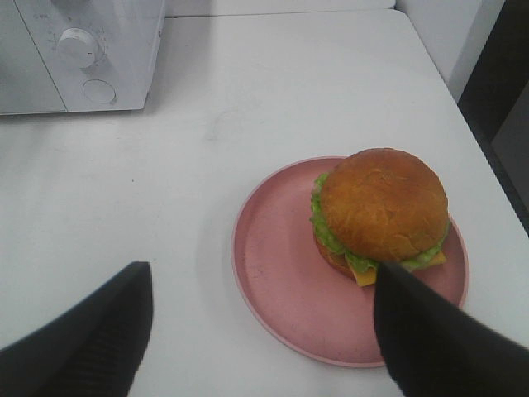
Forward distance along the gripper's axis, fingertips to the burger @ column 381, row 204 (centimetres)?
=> Along where the gripper points, the separation between its tips and the burger @ column 381, row 204 is 18 cm.
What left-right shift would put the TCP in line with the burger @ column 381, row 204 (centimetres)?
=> I need to move sideways to line up with the burger @ column 381, row 204, and the move is 9 cm to the right.
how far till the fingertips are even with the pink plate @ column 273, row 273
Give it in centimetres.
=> Along the gripper's pointing direction, the pink plate @ column 273, row 273 lies ahead of the fingertips by 22 cm.
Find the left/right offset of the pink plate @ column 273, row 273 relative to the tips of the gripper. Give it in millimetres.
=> To line the gripper up with the pink plate @ column 273, row 273, it needs to move 12 mm to the right.
